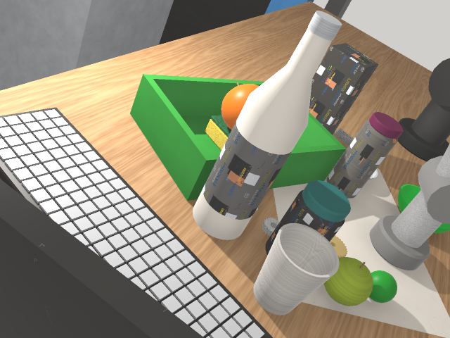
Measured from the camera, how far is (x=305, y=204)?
55.5 cm

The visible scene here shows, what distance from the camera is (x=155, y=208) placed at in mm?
601

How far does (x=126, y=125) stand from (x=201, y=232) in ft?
0.739

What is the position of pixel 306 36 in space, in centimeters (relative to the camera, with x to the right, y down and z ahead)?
(8.4, -13.7, 47.3)

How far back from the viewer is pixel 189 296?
1.619 ft

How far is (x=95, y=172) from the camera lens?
1.927 feet

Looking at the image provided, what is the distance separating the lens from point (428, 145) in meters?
1.067

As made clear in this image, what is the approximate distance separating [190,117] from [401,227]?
1.275 ft

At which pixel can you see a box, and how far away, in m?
[338, 84], 0.812 m

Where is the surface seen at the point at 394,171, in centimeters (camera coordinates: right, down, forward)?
(35.8, 0.5, 97.1)

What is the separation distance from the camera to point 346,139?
3.103 ft

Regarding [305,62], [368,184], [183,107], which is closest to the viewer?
[305,62]

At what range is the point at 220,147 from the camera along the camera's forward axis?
761mm

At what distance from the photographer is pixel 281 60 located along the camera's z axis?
1.219 metres

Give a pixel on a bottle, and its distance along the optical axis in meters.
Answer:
(263, 137), 0.512 meters

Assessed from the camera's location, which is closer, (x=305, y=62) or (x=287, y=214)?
(x=305, y=62)

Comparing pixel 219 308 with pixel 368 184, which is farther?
pixel 368 184

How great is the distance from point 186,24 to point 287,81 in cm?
296.8

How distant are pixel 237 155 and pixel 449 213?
332 millimetres
